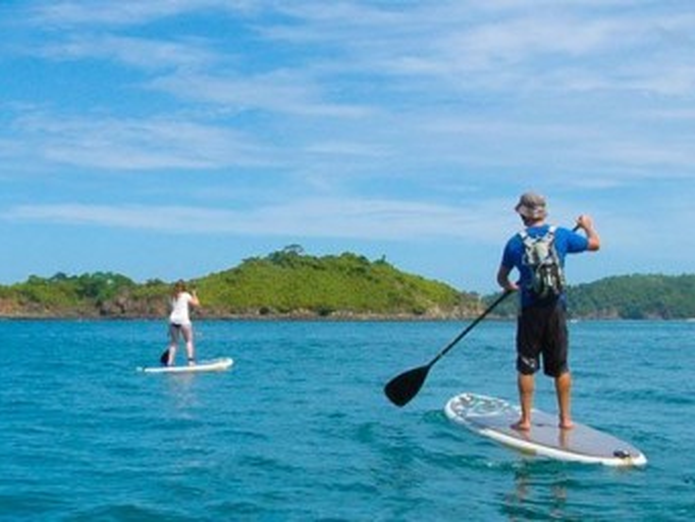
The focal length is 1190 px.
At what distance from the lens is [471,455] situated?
12.0m

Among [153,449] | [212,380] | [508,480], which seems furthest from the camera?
[212,380]

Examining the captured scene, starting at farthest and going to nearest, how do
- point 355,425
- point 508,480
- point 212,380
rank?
point 212,380
point 355,425
point 508,480

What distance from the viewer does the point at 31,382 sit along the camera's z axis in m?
23.4

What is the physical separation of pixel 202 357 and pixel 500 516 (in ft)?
106

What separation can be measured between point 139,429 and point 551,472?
219 inches

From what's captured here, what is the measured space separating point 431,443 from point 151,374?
47.6 ft

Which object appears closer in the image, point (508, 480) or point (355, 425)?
point (508, 480)

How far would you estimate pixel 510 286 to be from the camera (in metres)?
12.5

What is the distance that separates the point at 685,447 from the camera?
515 inches

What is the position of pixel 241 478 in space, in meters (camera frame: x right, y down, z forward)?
(-0.94, 1.92, 10.47)

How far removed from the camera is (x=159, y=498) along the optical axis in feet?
31.1

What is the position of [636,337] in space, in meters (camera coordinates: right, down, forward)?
(18.49, 4.92, 78.21)

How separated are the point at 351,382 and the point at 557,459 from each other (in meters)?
12.4

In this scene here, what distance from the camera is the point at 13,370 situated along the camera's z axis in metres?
28.5

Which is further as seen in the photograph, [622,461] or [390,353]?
[390,353]

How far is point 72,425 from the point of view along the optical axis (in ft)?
48.3

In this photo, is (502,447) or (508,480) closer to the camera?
(508,480)

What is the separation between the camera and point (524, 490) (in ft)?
32.9

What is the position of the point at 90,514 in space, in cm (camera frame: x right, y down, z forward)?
(-191, 190, 873)

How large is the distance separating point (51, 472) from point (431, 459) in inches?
144

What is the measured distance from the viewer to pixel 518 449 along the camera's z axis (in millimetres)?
12321

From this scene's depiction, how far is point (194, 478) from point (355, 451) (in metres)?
2.31
